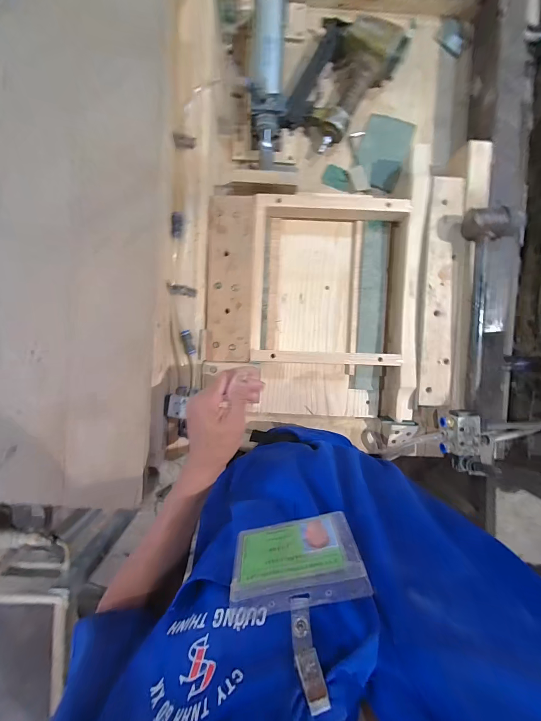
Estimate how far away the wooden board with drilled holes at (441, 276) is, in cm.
52.1
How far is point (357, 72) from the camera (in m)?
0.520
